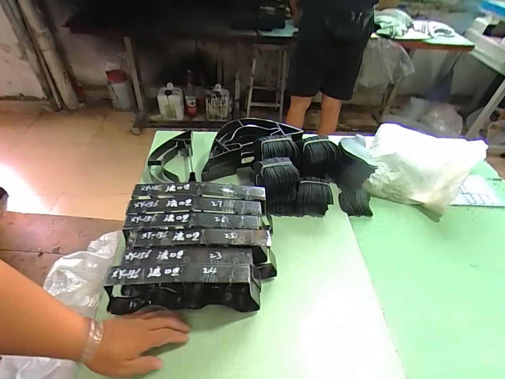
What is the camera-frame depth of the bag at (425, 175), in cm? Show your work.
Opposite edges: (372, 140), (483, 160)
Actual size across the view: about 30.8 cm
Apparent size = sqrt((483 - 372)^2 + (160 - 140)^2) = 113 px
Focal length: about 280 px
Distance = focal length * actual size / apparent size = 280 * 30.8 / 113 = 76.3 cm
